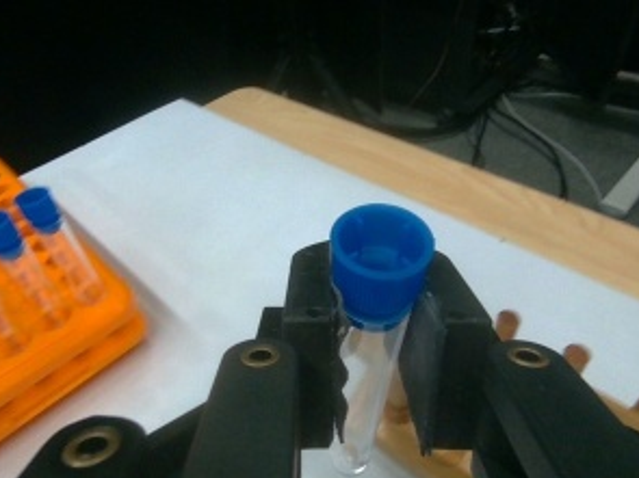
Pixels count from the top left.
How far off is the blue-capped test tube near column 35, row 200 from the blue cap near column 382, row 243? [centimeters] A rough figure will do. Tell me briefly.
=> Somewhere around 20cm.
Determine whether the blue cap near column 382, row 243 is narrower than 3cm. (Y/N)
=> Y.
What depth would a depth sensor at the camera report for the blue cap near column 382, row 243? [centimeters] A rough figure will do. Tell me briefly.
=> 8cm from the camera.
